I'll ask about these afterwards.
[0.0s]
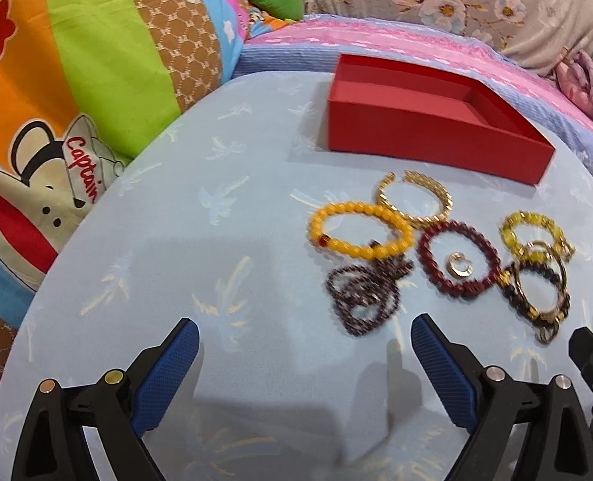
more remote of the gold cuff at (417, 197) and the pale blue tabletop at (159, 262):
the gold cuff
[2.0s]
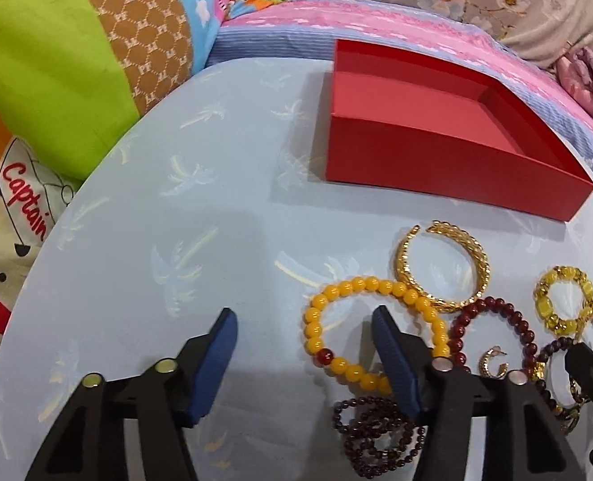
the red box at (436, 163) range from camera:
15.2 centimeters
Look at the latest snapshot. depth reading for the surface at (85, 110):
18.2 centimeters
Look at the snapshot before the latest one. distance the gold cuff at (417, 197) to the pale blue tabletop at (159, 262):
19.4 centimeters
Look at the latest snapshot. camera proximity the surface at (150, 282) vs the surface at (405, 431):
the surface at (405, 431)
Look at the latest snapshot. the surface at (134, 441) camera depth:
8.4 centimeters
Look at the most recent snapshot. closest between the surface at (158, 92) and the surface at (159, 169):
the surface at (159, 169)
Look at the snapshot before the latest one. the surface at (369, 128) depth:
21.6 centimeters
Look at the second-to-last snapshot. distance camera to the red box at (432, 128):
20.1 centimeters
